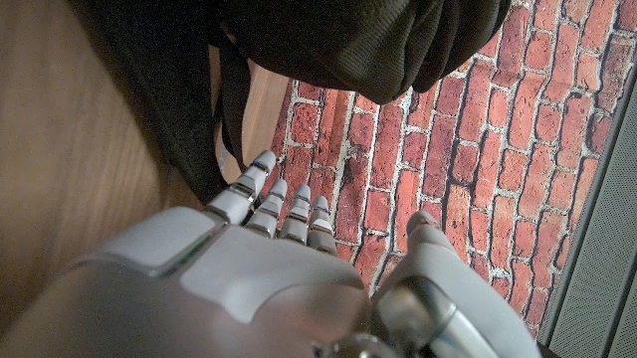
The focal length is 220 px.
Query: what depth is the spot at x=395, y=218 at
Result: 50.9 centimeters
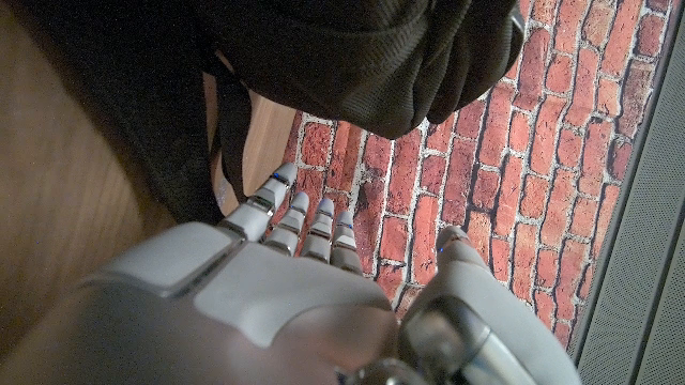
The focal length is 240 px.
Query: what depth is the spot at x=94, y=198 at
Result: 11.3 centimeters
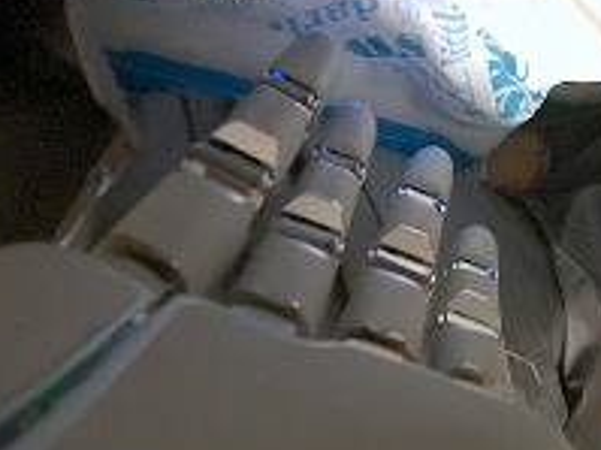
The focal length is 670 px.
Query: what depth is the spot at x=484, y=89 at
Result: 27.1 centimeters
